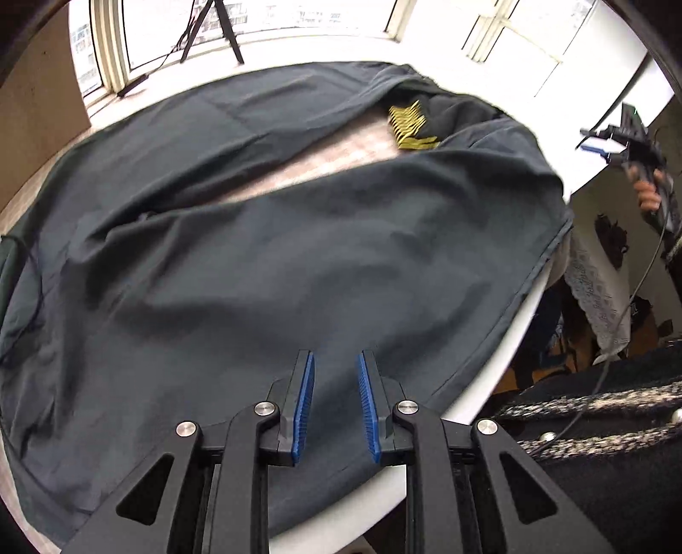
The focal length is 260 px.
| pixel of the table | (503,341) |
| distance from camera to the point at (142,334) | 14 cm. |
